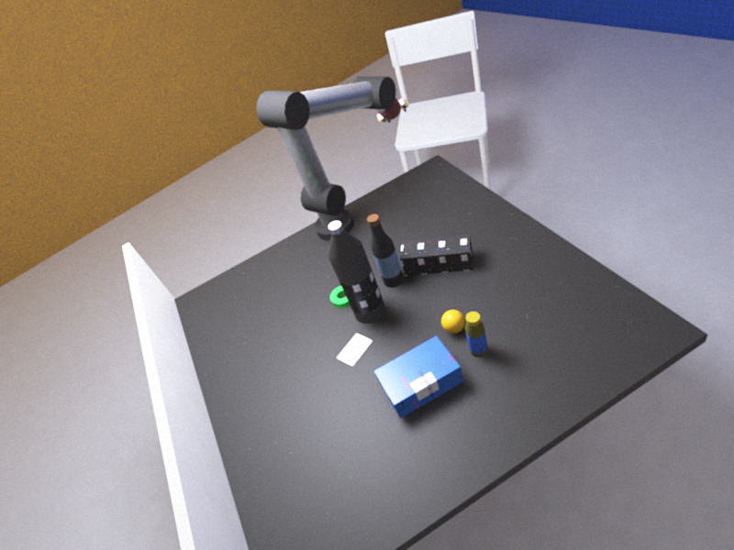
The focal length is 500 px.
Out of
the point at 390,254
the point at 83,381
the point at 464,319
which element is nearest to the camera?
the point at 464,319

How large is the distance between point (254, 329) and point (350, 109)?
0.708 m

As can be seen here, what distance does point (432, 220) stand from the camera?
5.039ft

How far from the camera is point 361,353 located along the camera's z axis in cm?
125.3

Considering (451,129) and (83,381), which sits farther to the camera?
(83,381)

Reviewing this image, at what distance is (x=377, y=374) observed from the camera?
112.3cm

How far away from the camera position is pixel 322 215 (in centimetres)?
156.0

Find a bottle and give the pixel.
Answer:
(355, 275)

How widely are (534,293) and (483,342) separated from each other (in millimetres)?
223

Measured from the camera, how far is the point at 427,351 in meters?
1.130

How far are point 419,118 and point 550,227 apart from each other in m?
0.847

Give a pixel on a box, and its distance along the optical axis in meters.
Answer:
(437,255), 1.324 meters

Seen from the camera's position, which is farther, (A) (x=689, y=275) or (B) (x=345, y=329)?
(A) (x=689, y=275)

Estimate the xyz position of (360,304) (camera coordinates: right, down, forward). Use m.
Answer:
(-0.018, 0.076, 1.261)

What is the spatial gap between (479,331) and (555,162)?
1945 millimetres

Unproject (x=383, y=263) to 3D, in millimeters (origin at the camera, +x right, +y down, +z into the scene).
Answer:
(45, -30, 1316)

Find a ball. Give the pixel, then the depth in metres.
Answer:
(453, 321), 1.181 metres

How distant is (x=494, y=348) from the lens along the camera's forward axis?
3.800 feet

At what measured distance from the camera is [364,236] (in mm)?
1572

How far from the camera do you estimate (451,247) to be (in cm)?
133.0
